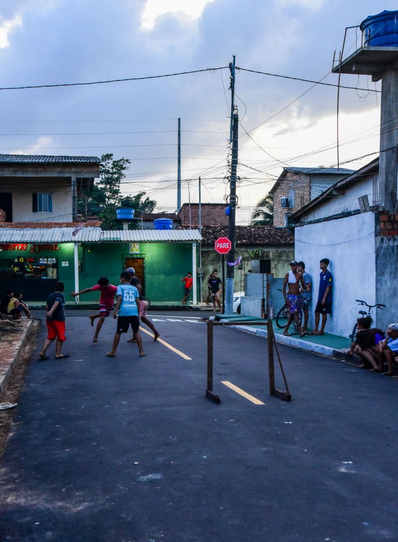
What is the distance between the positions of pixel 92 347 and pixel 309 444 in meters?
8.31

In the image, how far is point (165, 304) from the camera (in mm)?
29875

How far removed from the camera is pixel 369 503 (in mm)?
4285

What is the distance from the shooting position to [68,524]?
4035mm

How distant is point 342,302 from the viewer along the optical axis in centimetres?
1473

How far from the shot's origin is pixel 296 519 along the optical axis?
399cm

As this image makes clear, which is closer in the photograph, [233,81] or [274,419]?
[274,419]

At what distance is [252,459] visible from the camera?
208 inches

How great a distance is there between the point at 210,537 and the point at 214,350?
9174 millimetres

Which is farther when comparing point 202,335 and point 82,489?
point 202,335

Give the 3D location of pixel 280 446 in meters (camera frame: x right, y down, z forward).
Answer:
(0.81, 1.73, 5.68)

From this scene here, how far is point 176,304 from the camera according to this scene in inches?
1171

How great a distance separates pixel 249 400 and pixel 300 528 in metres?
3.84

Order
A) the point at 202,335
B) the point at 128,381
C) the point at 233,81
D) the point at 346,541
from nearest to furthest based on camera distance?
the point at 346,541 < the point at 128,381 < the point at 202,335 < the point at 233,81

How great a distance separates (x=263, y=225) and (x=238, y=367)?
40487 millimetres

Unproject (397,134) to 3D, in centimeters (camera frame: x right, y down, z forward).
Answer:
(678, -465, 1959)

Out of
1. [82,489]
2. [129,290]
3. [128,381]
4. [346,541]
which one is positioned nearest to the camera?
[346,541]

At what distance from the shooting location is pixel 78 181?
33.9m

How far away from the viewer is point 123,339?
48.4ft

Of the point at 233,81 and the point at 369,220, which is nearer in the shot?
the point at 369,220

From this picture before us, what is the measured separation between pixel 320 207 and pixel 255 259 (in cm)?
920

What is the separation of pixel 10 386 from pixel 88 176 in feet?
77.2

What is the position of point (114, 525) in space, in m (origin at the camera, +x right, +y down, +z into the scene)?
(-0.59, 1.76, 3.99)
